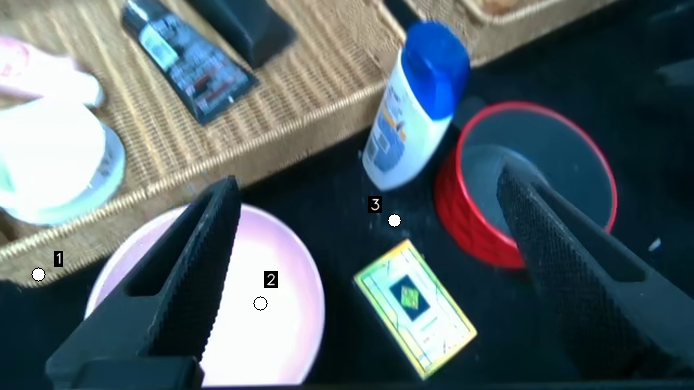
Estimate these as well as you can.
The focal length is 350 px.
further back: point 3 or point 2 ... Point 3
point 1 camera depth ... 0.268 m
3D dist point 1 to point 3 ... 0.297 m
